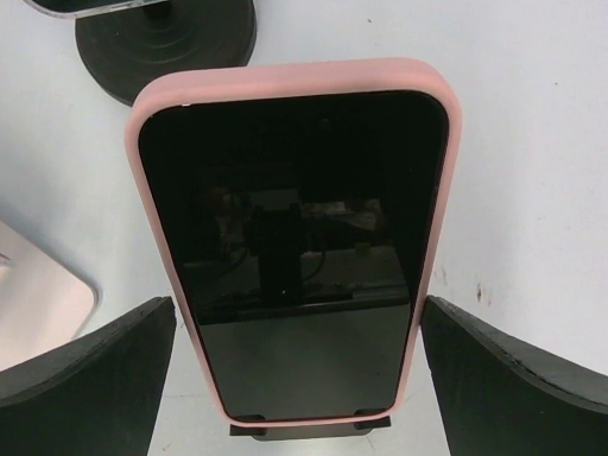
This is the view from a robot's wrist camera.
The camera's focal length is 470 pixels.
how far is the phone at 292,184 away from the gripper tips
50mm
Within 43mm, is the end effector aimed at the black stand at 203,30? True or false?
false
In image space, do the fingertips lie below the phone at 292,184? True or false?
true
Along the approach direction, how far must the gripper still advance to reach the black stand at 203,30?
199mm
